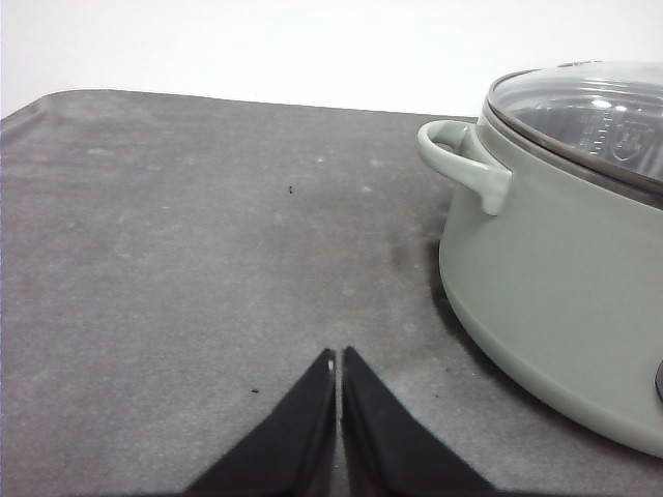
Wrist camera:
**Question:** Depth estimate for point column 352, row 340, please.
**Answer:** 0.30 m

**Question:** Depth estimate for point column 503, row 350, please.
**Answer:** 0.25 m

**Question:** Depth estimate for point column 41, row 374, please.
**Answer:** 0.26 m

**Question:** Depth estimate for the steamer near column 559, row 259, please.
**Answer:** 0.21 m

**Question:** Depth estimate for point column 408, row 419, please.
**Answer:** 0.09 m

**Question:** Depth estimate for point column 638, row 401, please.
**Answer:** 0.21 m

